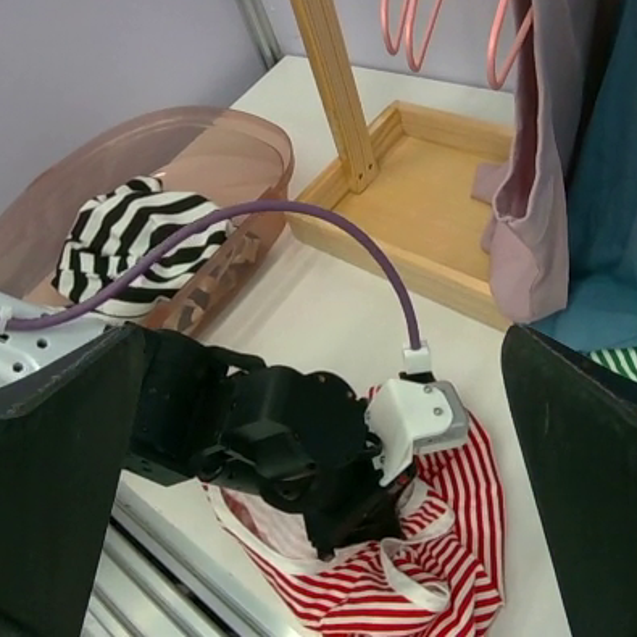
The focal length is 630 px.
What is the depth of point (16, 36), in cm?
81.1
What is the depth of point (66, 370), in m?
0.11
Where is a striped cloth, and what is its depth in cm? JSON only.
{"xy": [431, 581], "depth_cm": 48.3}
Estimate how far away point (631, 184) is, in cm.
47.0
